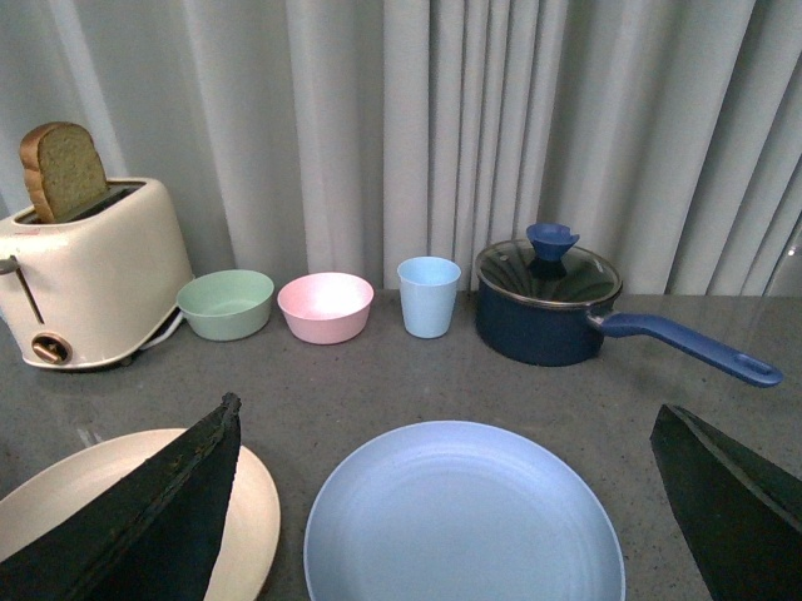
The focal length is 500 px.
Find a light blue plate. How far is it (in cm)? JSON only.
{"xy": [464, 527], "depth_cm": 38.5}
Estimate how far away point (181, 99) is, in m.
0.625
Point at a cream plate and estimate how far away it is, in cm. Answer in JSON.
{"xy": [257, 518], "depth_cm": 37.4}
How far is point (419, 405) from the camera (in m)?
0.513
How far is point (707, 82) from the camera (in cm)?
55.6
